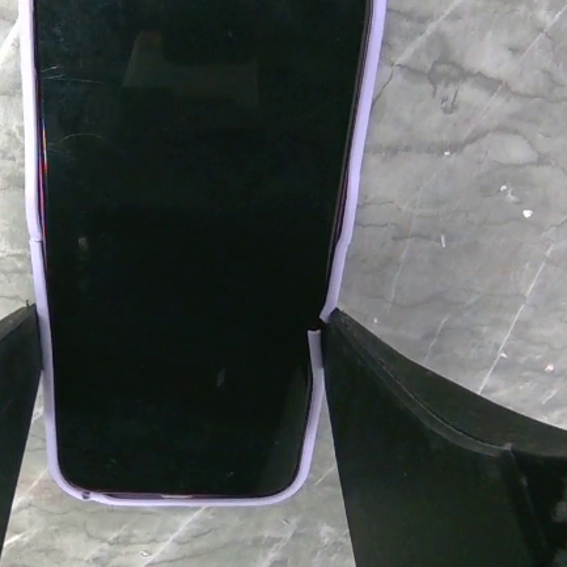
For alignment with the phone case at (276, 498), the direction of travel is right.
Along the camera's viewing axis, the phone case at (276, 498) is 16.8 cm out.
